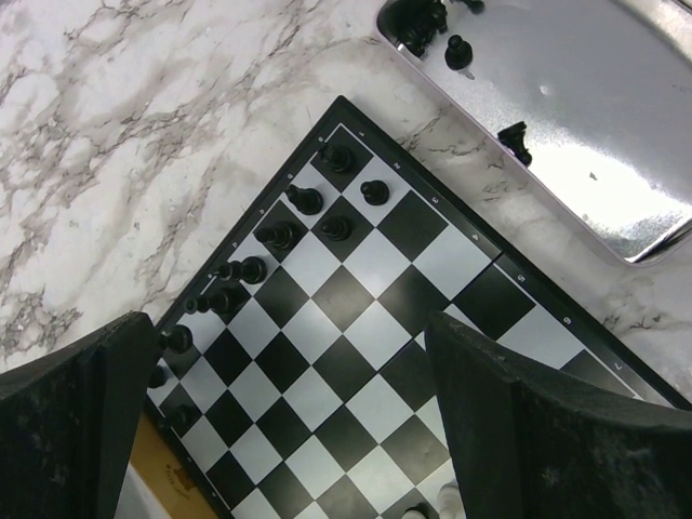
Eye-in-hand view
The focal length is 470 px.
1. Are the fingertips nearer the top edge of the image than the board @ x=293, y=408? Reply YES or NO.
YES
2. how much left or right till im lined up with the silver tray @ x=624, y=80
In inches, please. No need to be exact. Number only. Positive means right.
+7
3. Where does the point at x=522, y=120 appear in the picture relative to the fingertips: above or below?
above
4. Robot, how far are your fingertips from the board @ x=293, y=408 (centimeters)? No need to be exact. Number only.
19
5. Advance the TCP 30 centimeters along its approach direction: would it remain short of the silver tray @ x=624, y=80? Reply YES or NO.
NO
